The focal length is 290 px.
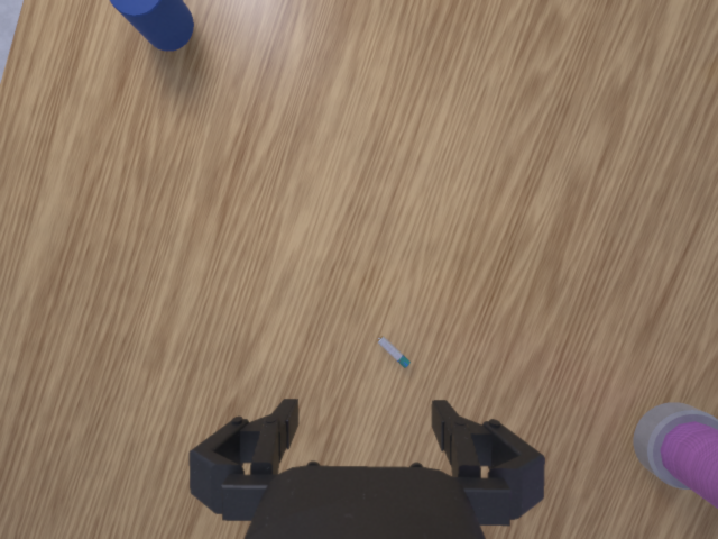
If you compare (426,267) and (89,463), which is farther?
(89,463)

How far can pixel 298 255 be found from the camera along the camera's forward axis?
338 millimetres

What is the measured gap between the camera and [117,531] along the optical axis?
35.8 cm

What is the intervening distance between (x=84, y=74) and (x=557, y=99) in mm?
543

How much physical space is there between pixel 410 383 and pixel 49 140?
51.2 centimetres

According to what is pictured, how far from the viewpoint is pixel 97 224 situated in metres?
0.343

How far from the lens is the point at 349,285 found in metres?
0.337

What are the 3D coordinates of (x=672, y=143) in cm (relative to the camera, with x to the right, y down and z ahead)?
(34.9, -14.0, 32.1)

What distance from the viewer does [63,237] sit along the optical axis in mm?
345

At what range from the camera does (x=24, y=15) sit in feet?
1.101

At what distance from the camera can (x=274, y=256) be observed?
0.338 meters

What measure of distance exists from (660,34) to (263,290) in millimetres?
527

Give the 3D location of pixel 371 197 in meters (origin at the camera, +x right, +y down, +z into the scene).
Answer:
(0.015, -0.083, 0.332)

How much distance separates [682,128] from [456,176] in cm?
25.4

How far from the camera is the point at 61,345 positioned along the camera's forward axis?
0.350 metres
